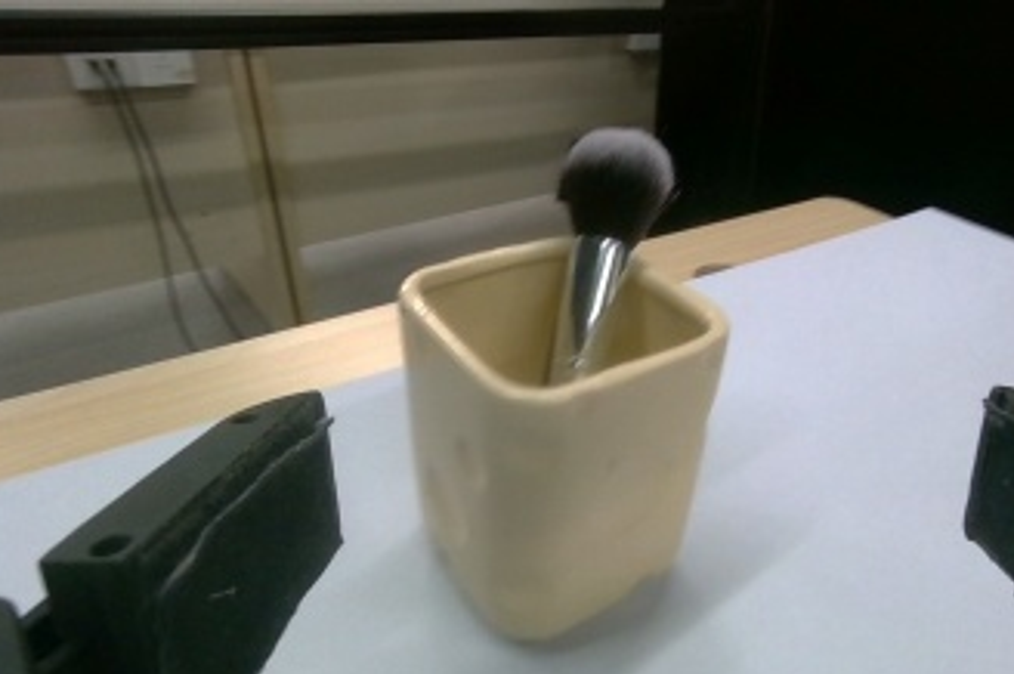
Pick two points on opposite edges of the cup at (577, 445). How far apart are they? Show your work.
Real size: about 13.0 cm
Edges: (554, 240), (596, 612)
Apparent size = sqrt((596 - 554)^2 + (612 - 240)^2) = 374 px
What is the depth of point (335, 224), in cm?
143.0
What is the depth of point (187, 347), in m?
1.34
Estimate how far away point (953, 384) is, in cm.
37.9
